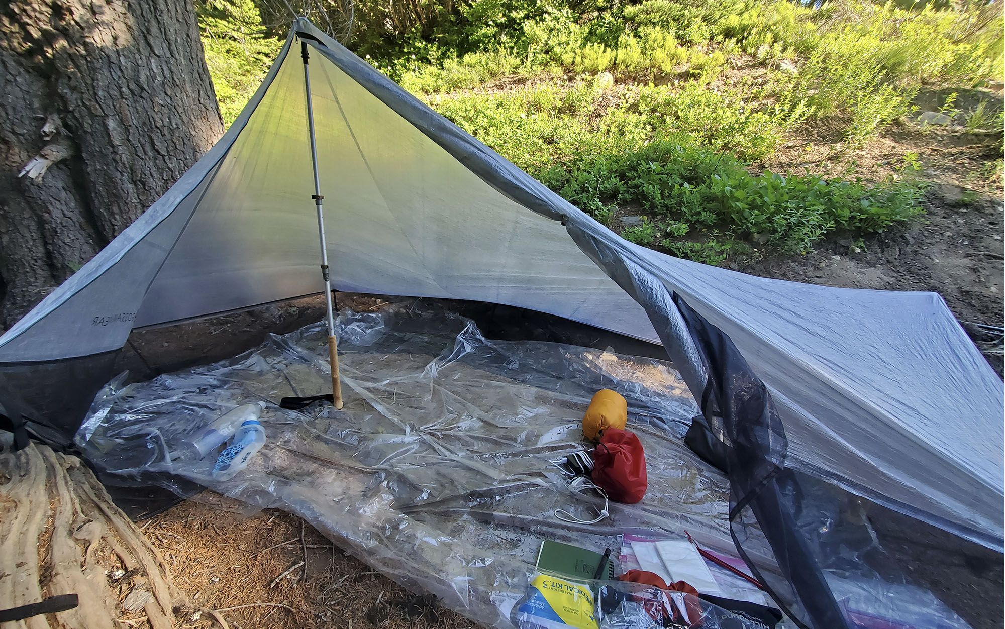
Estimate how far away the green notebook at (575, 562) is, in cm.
168.3
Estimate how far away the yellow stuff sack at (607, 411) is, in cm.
225.4
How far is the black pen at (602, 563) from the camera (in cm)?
165.4
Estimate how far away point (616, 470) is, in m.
1.96
